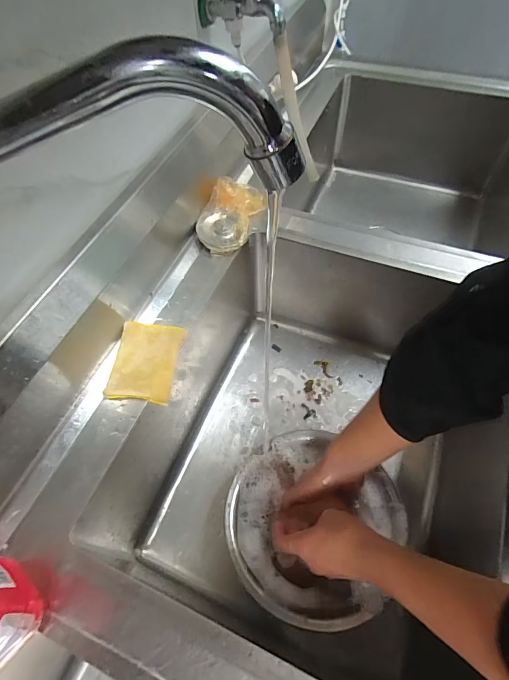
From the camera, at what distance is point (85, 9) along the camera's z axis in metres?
0.546

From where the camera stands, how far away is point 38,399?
411 mm

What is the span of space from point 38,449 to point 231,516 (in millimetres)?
283

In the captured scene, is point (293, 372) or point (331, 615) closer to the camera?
point (331, 615)

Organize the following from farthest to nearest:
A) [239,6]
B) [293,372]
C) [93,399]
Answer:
[293,372]
[239,6]
[93,399]

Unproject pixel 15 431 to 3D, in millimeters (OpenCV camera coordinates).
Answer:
(-248, 94, 395)

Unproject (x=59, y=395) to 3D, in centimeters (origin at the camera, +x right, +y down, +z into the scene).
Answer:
(-22.5, 6.4, 44.0)

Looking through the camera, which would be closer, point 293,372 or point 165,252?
point 165,252

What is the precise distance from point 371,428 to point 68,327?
14.88 inches

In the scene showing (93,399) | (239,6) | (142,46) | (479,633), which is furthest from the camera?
(239,6)

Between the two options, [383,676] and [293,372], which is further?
[293,372]

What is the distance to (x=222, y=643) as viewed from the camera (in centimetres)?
34.6

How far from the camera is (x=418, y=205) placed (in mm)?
1000

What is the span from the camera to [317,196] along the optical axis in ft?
3.480

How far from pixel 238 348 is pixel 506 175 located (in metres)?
0.784

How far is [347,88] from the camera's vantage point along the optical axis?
0.908 metres

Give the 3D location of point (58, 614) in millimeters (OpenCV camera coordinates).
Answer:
(-186, 261, 362)

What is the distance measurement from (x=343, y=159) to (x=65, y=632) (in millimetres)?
1197

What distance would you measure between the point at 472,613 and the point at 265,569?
0.273 metres

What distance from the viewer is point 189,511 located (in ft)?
2.093

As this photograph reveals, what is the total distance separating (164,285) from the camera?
0.566 metres

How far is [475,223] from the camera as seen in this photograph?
936 millimetres

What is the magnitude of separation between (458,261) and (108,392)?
0.527 metres
